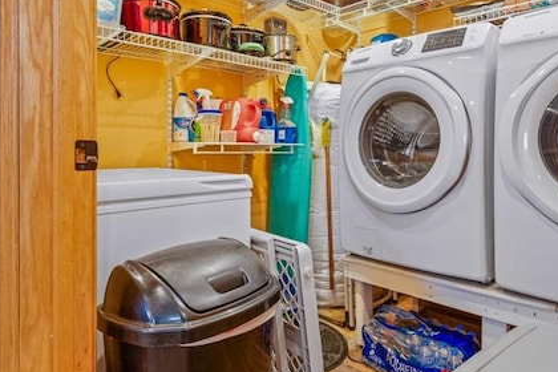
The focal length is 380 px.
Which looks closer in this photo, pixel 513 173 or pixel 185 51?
pixel 513 173

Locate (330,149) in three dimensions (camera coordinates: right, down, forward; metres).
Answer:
(0.31, -0.22, 2.26)

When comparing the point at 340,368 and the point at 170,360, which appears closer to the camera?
the point at 170,360

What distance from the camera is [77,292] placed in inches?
28.0

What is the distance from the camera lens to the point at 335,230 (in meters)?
2.22

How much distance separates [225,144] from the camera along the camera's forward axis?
6.11 ft

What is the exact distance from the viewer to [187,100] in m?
1.88

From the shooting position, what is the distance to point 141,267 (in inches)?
36.4

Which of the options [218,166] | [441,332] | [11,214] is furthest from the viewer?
[218,166]

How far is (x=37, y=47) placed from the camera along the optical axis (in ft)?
2.01

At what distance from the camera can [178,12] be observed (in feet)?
5.33

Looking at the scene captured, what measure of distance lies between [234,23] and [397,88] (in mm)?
1130

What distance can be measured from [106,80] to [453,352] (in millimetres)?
1806

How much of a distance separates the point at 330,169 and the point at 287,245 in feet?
3.45

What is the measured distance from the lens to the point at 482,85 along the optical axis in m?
1.26

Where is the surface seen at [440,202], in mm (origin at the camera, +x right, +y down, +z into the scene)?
(593, 59, 1364)

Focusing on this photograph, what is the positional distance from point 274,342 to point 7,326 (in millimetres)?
696

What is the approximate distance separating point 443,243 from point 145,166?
1.35 metres

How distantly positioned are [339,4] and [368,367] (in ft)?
7.08

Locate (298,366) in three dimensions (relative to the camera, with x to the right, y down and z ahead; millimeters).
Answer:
(74, 612, 1384)

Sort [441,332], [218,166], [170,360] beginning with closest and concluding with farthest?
[170,360], [441,332], [218,166]

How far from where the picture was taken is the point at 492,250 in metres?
1.32

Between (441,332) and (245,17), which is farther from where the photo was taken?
(245,17)
